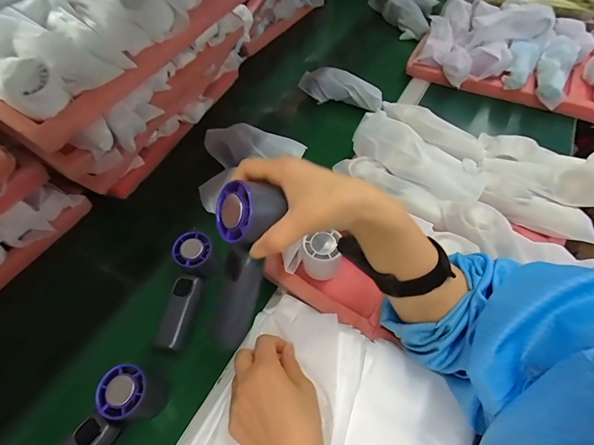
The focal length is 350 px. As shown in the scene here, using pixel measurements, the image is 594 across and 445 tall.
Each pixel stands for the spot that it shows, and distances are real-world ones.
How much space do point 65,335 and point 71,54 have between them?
485 millimetres

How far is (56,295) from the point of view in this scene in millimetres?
658

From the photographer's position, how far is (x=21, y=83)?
0.411m

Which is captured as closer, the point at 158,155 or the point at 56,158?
the point at 56,158

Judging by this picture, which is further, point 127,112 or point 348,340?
point 127,112

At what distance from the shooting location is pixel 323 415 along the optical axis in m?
0.345

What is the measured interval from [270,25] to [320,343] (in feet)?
2.789

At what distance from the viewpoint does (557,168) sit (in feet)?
1.656

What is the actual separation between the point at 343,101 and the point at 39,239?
0.607 metres

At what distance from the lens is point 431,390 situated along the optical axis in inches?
14.42

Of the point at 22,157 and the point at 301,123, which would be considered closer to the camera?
the point at 22,157

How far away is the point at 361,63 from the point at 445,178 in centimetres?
83.3

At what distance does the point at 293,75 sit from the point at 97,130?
70.4 cm

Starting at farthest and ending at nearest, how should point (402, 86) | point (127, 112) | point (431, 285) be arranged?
point (402, 86)
point (127, 112)
point (431, 285)

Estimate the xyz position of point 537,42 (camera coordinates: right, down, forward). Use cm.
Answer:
(53.1, -39.7, 76.9)

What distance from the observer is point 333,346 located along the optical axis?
0.388 m

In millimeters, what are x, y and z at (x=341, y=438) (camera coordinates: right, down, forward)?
(43, 206, 334)

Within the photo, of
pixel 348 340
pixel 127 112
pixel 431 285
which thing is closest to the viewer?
pixel 431 285

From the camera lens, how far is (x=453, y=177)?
19.72 inches

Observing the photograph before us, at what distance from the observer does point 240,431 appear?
1.009 feet

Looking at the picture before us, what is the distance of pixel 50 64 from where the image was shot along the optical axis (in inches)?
17.08

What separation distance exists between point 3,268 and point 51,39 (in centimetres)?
31.8

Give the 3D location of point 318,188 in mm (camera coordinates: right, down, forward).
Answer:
(18, -28, 282)
